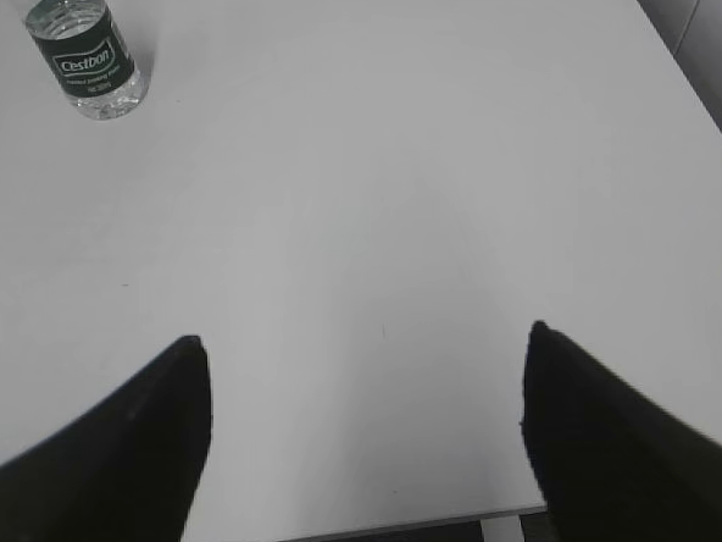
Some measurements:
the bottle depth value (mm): 441
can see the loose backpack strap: No
